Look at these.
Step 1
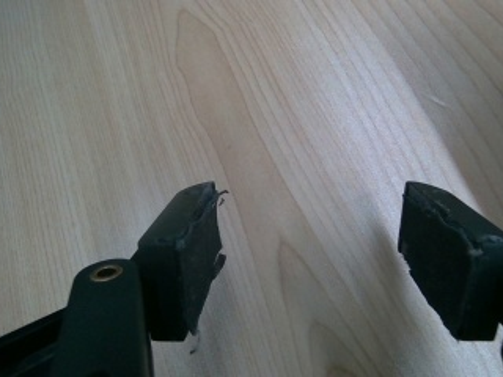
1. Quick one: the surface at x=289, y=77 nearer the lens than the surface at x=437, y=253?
no
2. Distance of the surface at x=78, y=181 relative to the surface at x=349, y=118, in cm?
12.2 centimeters
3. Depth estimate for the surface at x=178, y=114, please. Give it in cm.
That's 15.8 centimeters.
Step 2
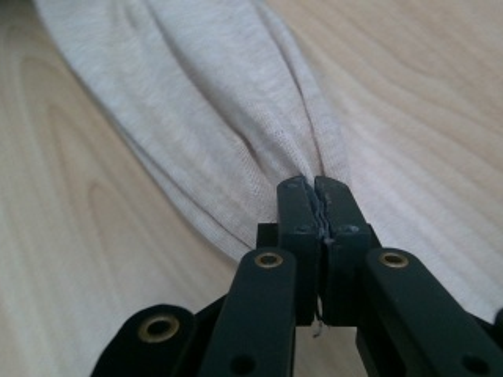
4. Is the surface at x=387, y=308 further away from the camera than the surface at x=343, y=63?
no
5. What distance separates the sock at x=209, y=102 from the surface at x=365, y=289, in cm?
8.4 centimeters
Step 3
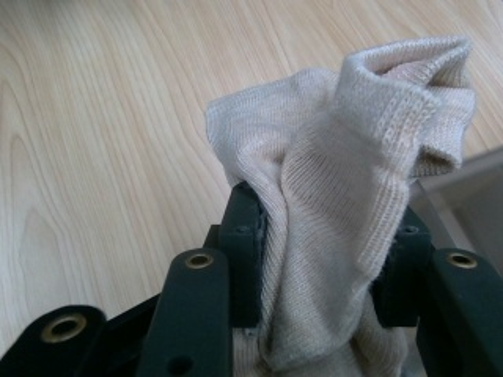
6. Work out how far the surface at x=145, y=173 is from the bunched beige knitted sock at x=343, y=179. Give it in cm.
Approximately 19.2 centimeters.
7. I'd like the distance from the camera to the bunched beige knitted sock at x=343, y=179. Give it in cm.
The camera is 7.9 centimeters from the bunched beige knitted sock at x=343, y=179.
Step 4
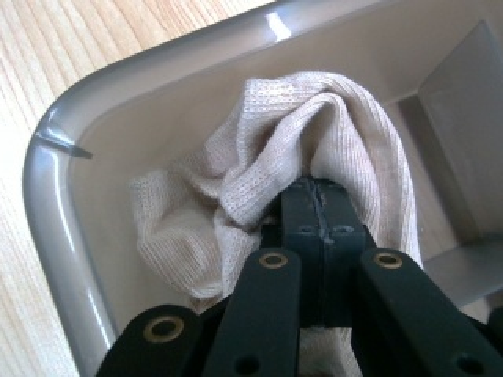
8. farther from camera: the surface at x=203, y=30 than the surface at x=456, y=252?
no
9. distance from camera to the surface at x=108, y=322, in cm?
Around 6.6 centimeters.
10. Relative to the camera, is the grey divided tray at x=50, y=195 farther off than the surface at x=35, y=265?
no
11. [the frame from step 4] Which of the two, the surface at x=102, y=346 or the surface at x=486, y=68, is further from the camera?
That's the surface at x=486, y=68.
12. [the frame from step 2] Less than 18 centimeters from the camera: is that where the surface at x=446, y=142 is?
yes
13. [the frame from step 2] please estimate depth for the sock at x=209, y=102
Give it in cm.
The depth is 12.4 centimeters.
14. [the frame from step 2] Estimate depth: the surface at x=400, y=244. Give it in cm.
Its depth is about 10.5 centimeters.
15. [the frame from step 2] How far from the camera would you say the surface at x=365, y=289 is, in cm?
6.9 centimeters, roughly.
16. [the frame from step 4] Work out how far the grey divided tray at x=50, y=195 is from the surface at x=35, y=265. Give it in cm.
I get 10.1 centimeters.
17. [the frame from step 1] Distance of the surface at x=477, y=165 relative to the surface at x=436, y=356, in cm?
It comes to 7.0 centimeters.
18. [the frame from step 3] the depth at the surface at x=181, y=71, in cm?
28.1 centimeters or so.
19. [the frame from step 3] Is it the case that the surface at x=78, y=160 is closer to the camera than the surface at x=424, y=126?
no
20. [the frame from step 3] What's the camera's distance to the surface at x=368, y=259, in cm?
It's roughly 7.2 centimeters from the lens.
